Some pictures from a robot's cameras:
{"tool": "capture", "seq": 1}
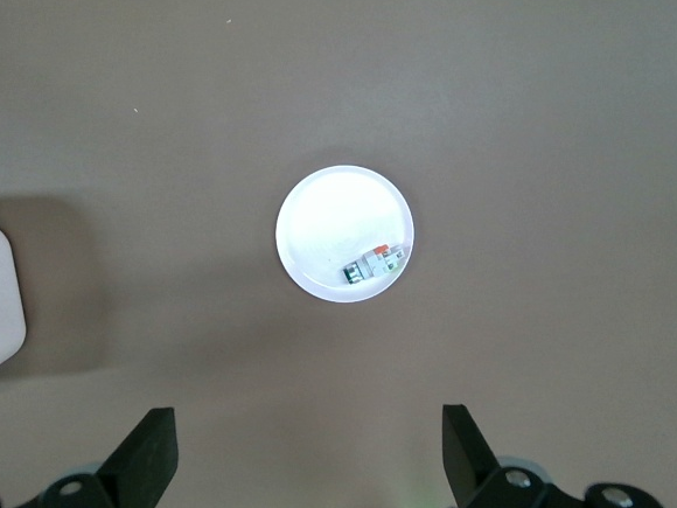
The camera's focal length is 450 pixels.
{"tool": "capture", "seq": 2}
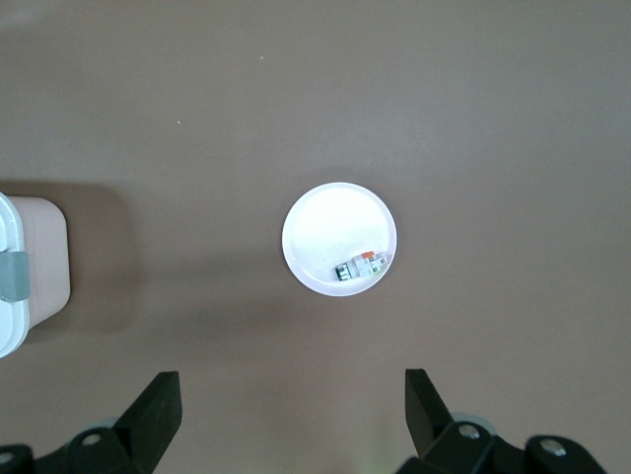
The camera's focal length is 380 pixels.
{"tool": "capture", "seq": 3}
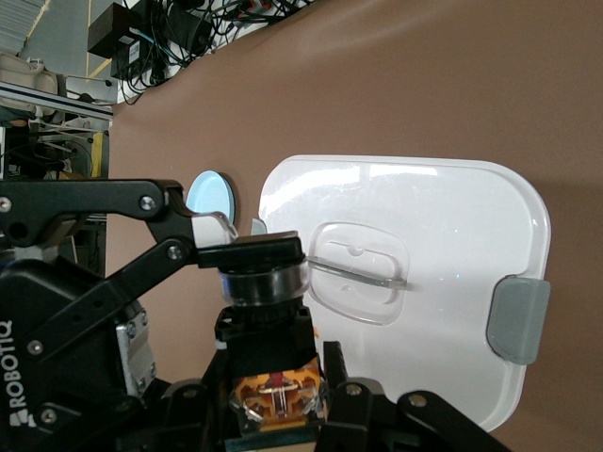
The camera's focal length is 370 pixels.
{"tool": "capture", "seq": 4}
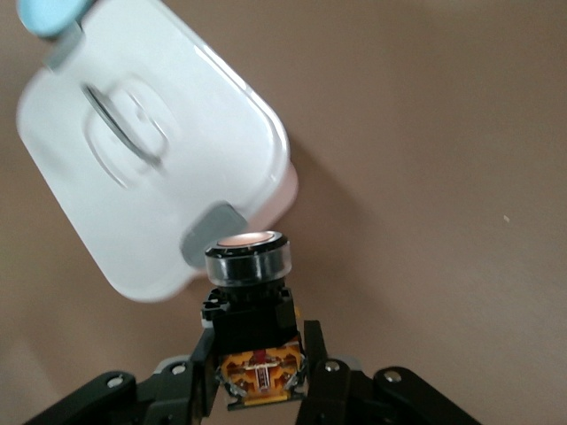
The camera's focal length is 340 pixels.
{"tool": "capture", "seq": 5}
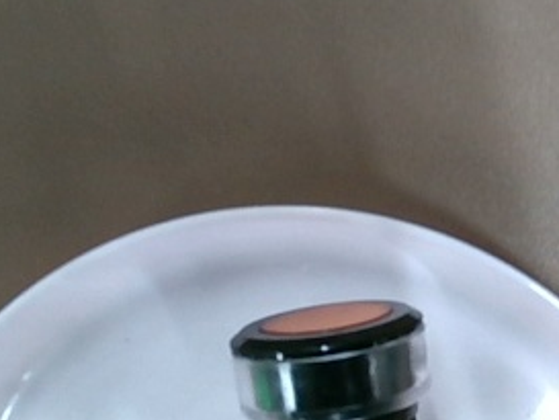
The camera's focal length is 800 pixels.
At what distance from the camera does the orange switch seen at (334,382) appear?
13.2 cm
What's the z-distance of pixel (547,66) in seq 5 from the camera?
17.1 cm
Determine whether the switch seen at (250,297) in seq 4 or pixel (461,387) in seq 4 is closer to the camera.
The switch seen at (250,297) in seq 4
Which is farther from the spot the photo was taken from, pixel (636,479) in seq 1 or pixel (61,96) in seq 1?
Pixel (636,479) in seq 1
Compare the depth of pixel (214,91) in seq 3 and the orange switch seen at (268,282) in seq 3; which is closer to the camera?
The orange switch seen at (268,282) in seq 3
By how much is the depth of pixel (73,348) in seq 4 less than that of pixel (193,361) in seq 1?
11.8 cm
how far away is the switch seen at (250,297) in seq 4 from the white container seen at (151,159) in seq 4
25.5 cm
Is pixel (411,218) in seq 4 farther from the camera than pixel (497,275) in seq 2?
No
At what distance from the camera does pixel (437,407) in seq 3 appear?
10.5 cm
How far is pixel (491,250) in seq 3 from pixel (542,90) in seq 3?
23.6 cm
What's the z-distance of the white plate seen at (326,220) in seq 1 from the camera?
61.4 cm
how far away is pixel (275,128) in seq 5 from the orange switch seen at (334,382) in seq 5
7.0 cm
